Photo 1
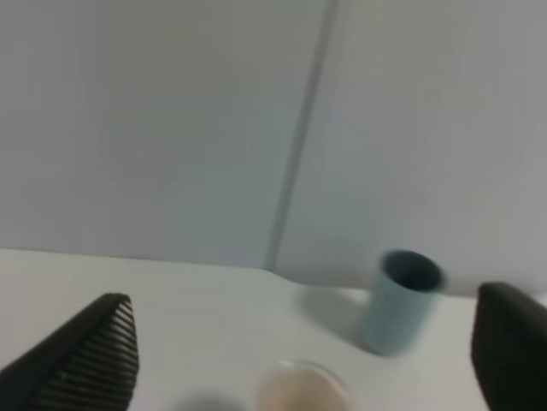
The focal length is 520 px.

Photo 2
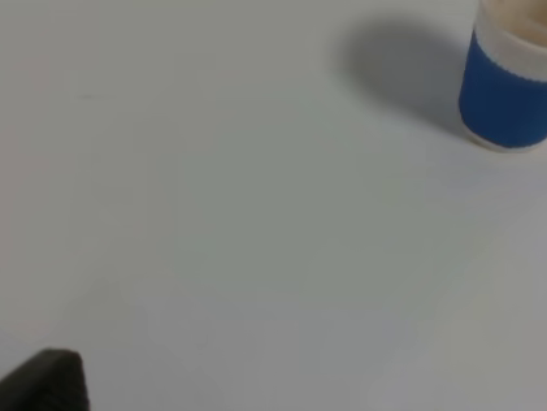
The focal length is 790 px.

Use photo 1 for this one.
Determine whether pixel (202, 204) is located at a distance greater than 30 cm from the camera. Yes.
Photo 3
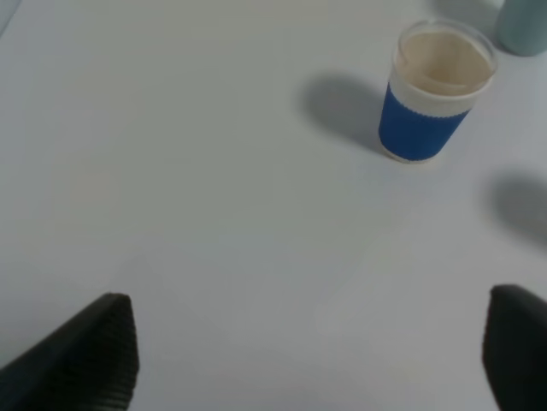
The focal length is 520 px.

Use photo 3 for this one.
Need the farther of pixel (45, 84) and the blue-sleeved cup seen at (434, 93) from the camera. Comparing the blue-sleeved cup seen at (434, 93) and pixel (45, 84), the more distant object is pixel (45, 84).
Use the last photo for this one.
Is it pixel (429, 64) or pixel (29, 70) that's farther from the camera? In terms of distance to the camera, between pixel (429, 64) and pixel (29, 70) the larger belongs to pixel (29, 70).
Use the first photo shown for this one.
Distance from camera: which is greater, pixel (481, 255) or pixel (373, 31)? Comparing how far pixel (481, 255) and pixel (373, 31) are from the camera, the farther is pixel (481, 255).
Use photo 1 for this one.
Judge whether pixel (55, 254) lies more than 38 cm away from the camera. Yes.
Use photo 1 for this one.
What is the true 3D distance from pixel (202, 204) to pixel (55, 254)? The Euclidean distance from pixel (202, 204) to pixel (55, 254) measures 20.4 cm.
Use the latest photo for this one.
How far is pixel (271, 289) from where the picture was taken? The camera sees pixel (271, 289) at a depth of 35.5 cm.
